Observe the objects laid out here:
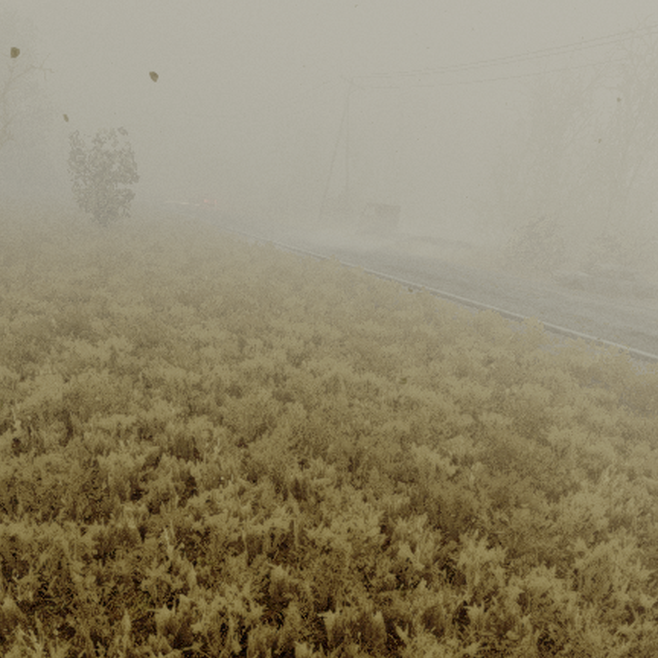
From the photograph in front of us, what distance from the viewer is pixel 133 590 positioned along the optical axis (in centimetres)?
377

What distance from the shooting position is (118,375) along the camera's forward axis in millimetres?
7493

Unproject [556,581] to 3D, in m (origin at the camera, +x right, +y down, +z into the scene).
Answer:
(1.82, 2.04, 3.96)

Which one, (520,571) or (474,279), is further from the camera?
(474,279)

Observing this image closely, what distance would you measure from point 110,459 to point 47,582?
1372 millimetres

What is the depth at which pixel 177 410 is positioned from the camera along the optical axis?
6.42 m

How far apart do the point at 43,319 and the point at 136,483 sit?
21.6 feet

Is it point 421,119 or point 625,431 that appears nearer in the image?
point 625,431

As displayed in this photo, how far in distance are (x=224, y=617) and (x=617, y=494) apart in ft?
15.1

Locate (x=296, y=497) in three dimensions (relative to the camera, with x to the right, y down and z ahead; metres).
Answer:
(-0.39, 1.92, 5.39)

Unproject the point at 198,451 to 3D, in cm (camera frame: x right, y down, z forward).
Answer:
(-163, 153, 583)

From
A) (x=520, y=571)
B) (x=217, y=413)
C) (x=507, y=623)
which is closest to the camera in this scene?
(x=507, y=623)

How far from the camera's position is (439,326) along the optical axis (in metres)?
12.9

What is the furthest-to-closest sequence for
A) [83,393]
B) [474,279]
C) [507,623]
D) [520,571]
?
[474,279] → [83,393] → [520,571] → [507,623]

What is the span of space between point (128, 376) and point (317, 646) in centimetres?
481

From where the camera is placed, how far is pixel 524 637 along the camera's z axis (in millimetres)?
3443

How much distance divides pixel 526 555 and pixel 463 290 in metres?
14.1

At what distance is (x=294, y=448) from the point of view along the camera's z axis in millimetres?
5933

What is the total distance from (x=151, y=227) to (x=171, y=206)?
25.1 m

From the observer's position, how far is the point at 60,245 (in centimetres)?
1766

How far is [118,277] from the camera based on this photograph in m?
12.7

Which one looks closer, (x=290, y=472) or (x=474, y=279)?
(x=290, y=472)
